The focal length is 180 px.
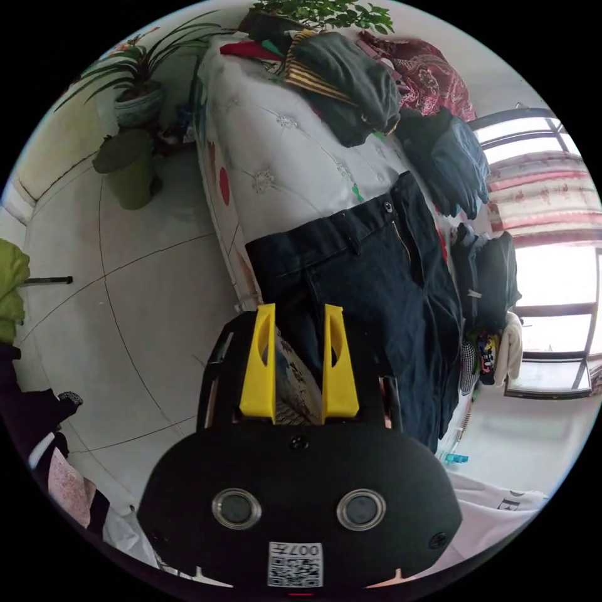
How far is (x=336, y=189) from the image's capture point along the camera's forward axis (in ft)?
0.85

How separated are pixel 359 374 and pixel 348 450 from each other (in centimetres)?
3.7

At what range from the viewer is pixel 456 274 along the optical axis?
62.7 centimetres

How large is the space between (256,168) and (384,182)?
326 millimetres

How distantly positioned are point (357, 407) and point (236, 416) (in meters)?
0.05

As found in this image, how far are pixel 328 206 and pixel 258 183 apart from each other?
117 mm

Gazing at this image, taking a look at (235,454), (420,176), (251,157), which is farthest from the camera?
(420,176)

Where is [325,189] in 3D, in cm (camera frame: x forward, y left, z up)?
(24.7, -3.1, 18.9)

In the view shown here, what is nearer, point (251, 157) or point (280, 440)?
point (280, 440)

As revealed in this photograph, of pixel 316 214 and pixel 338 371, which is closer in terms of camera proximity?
pixel 338 371

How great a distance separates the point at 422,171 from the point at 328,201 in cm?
55.3

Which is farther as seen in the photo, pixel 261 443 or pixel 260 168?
pixel 260 168

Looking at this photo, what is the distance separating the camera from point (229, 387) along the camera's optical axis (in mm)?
67

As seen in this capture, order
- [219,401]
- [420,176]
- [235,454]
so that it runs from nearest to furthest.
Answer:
[235,454]
[219,401]
[420,176]

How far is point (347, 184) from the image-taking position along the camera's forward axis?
0.28 meters

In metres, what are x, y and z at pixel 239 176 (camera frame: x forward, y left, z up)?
(0.245, 0.116, 0.226)

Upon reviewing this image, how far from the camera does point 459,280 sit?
625 millimetres

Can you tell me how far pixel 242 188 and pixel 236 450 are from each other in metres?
0.34

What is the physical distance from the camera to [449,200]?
1.622ft

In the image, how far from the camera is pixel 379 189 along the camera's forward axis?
0.34 metres

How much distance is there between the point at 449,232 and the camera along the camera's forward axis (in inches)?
25.29

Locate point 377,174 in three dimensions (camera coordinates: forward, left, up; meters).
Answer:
(0.345, -0.179, 0.330)

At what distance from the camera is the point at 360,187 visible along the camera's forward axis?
299 mm
